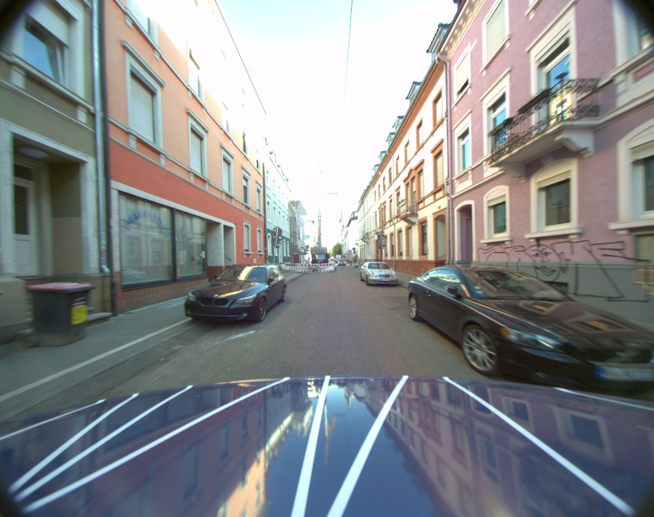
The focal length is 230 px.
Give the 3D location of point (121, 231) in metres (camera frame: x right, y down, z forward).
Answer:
(-5.88, -0.85, 6.53)

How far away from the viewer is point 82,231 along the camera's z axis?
541 cm

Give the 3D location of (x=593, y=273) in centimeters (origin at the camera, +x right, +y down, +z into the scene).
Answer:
(613, 29, 531)

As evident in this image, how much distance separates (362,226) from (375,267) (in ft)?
101

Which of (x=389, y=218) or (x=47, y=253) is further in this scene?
(x=389, y=218)

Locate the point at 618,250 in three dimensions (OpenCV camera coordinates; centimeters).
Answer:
(620, -23, 490)

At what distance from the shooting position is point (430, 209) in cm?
1411

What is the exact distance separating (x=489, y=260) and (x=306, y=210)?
31467 mm

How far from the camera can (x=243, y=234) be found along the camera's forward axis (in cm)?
1510

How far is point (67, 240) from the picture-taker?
543 cm

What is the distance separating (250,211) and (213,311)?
1272 centimetres

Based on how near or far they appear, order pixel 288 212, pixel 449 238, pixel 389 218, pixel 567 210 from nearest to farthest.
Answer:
1. pixel 567 210
2. pixel 449 238
3. pixel 389 218
4. pixel 288 212

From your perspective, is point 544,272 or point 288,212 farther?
point 288,212

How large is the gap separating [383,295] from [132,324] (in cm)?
870

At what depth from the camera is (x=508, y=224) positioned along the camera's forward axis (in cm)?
780

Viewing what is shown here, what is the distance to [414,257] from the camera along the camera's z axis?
17.2 metres

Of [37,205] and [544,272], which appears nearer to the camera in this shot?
[37,205]

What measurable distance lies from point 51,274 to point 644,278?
12733 millimetres

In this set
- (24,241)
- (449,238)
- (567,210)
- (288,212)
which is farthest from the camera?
(288,212)

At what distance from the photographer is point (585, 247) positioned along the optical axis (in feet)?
18.1

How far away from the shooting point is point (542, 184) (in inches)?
259

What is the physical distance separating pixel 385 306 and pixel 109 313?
778 centimetres

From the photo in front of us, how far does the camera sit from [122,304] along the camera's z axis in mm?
6341
